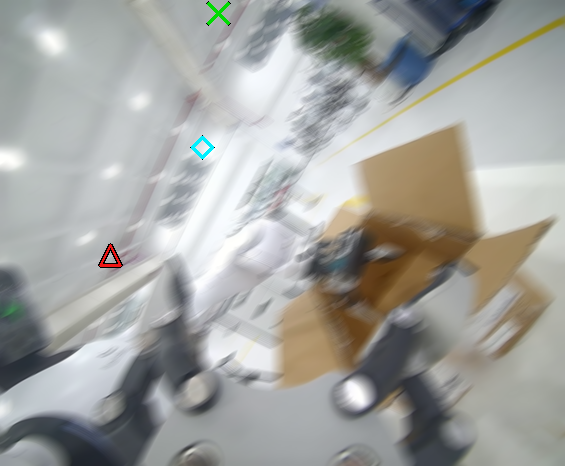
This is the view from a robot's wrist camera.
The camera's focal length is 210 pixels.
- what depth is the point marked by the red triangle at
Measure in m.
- About 3.95 m.
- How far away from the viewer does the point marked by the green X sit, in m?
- Looks like 3.37 m.
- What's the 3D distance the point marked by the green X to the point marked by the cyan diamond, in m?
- About 2.37 m.
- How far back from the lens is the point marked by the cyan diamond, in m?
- Its depth is about 4.80 m.
